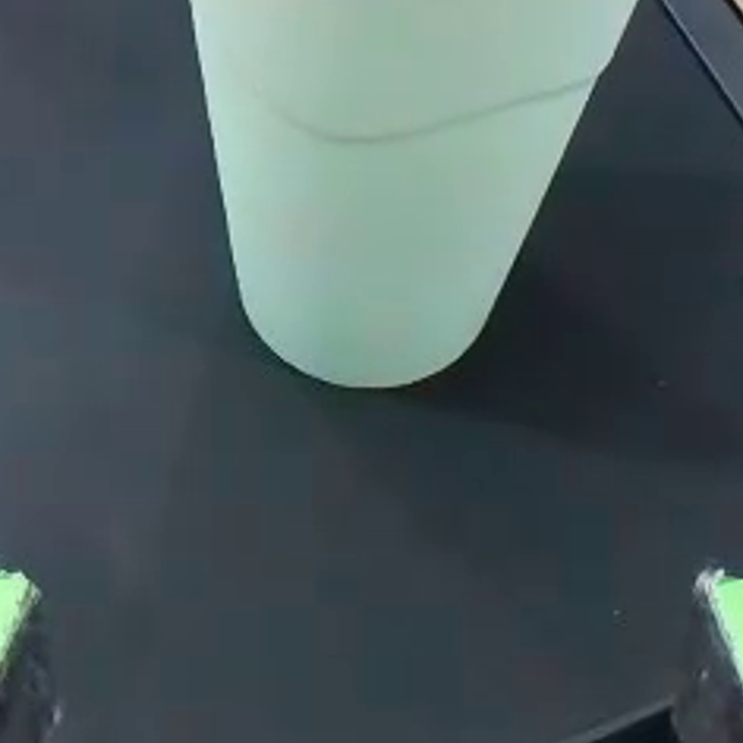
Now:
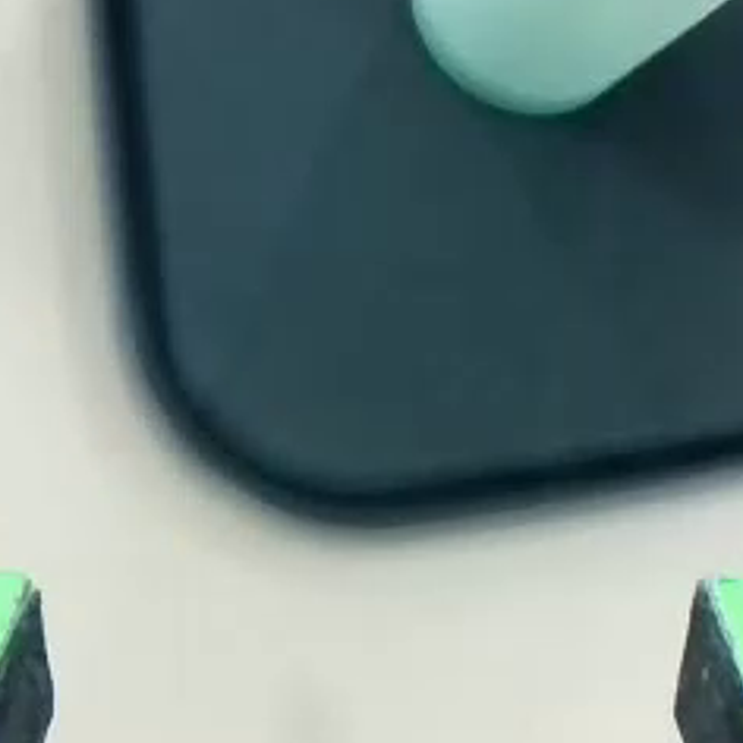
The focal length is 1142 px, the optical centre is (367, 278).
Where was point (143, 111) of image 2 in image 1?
out of view
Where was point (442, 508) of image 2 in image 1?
out of view
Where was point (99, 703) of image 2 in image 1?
out of view
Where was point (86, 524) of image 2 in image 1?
out of view
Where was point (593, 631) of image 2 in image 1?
out of view
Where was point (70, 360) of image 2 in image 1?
out of view
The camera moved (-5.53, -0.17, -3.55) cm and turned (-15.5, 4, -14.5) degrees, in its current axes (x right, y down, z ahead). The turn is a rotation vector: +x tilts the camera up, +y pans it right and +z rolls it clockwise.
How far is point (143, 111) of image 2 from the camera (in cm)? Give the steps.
Match in image 1: out of view, so can't triangulate
Depth by eye ≈ 28.7 cm
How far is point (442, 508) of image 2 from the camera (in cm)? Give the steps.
Match in image 1: out of view, so can't triangulate
Depth by eye ≈ 27.3 cm
